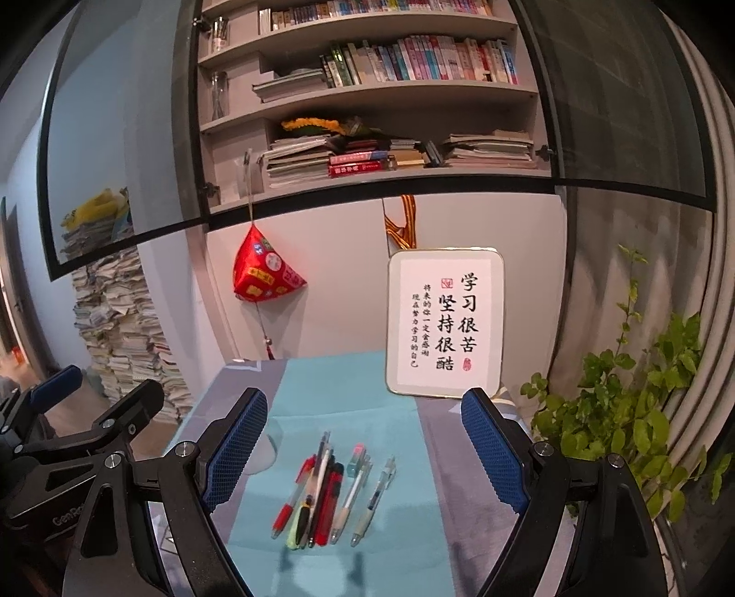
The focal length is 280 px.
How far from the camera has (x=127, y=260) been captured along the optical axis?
2.553 ft

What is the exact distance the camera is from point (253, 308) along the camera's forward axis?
0.809 meters

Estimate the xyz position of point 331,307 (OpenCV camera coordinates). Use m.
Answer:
(-0.095, -0.017, 0.795)

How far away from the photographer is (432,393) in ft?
1.467

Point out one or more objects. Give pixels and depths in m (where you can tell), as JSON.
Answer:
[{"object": "cup", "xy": [269, 453], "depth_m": 0.349}, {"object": "pens", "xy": [329, 492], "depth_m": 0.298}, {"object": "green plant", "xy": [639, 386]}]

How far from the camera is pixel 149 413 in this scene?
0.109 meters

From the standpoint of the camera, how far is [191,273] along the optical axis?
27.67 inches

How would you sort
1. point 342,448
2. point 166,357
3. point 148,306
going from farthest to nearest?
1. point 166,357
2. point 148,306
3. point 342,448

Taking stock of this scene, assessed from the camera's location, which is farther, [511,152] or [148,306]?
[148,306]

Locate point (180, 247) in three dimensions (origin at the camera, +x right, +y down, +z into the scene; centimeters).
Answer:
(-52.7, -18.8, 67.0)

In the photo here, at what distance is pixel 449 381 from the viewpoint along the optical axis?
43.8 cm

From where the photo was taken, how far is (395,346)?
0.471m

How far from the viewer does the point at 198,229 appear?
2.310 ft

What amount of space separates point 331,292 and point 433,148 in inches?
22.16

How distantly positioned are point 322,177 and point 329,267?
25.4 centimetres

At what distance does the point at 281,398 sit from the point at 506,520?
0.422m

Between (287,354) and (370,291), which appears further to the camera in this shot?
(287,354)

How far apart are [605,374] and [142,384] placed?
672mm
